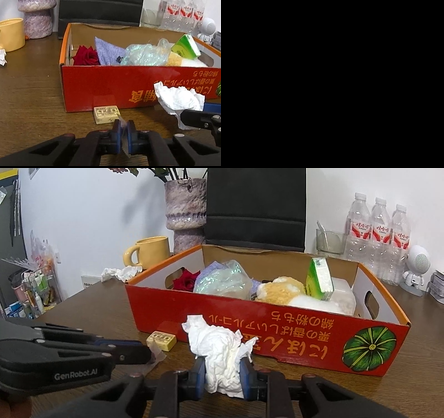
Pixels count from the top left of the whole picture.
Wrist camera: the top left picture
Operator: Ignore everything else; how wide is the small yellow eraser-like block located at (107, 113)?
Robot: Measured across, the small yellow eraser-like block located at (107, 113) comes to 3.4 centimetres.
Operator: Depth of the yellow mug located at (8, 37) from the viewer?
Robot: The estimated depth of the yellow mug located at (8, 37) from the camera is 33.5 centimetres.
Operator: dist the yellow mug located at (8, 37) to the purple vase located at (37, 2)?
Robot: Measured point to point, the yellow mug located at (8, 37) and the purple vase located at (37, 2) are 13.8 centimetres apart.
